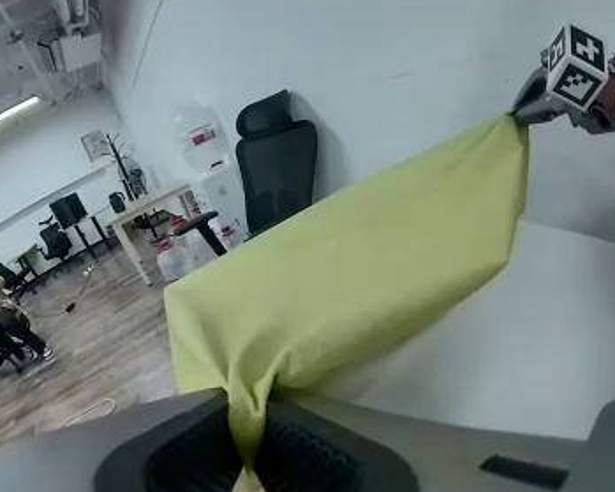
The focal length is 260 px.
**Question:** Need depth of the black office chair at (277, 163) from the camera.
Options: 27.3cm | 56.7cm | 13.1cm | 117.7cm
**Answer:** 117.7cm

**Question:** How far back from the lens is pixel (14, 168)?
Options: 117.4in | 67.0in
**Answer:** 117.4in

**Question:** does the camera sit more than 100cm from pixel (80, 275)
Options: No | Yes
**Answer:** Yes

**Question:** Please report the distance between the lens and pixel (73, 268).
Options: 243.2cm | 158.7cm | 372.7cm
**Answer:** 372.7cm

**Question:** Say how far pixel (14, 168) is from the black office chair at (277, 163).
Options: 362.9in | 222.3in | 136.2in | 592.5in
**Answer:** 222.3in

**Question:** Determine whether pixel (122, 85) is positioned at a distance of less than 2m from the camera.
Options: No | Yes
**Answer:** No

